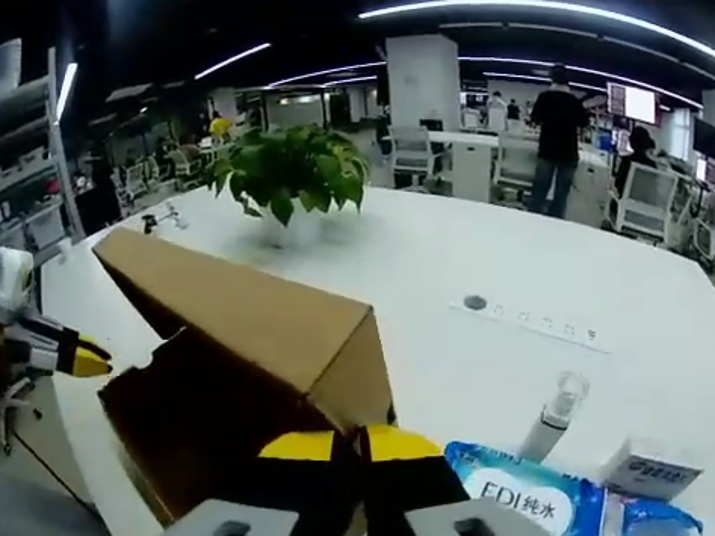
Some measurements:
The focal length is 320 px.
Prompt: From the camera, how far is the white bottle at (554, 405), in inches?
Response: 8.3 inches from the camera.

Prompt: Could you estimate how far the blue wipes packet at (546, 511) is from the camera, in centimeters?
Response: The camera is 17.4 centimeters from the blue wipes packet at (546, 511).

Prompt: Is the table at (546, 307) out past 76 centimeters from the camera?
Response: no

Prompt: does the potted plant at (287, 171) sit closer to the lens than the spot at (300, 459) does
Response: no

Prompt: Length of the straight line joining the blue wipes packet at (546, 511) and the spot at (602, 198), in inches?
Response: Around 116.0 inches, point to point.

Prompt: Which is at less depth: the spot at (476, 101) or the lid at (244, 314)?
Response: Pretty sure it's the lid at (244, 314).

